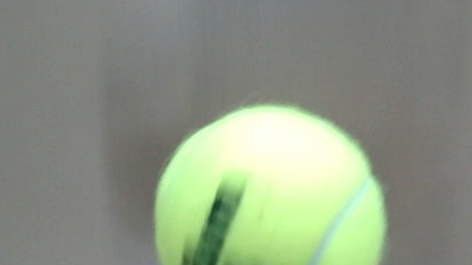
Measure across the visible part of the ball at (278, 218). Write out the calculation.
Real size: about 7.0 cm
Edge pixels: (155, 241), (383, 199)
Apparent size = sqrt((383 - 155)^2 + (241 - 199)^2) = 232 px
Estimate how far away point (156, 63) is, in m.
0.153
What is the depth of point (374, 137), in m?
0.161
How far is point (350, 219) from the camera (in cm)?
12.5
